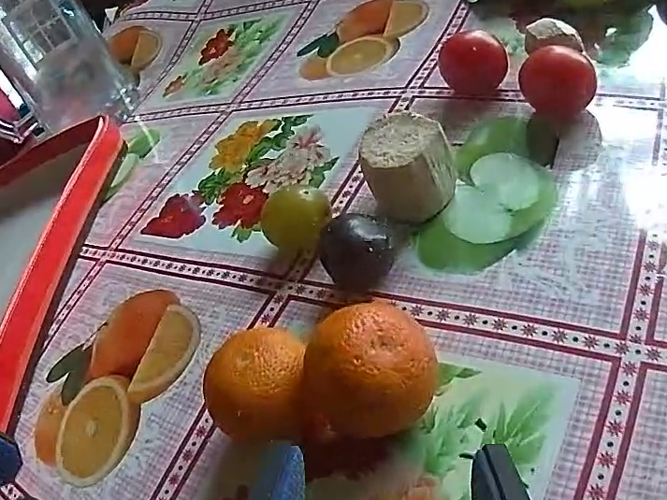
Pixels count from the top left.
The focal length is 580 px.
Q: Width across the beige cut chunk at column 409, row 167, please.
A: 33 millimetres
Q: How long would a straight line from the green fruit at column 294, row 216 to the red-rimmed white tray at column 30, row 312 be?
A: 140 millimetres
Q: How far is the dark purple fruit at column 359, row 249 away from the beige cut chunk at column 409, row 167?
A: 35 millimetres
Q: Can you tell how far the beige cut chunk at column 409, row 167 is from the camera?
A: 195 millimetres
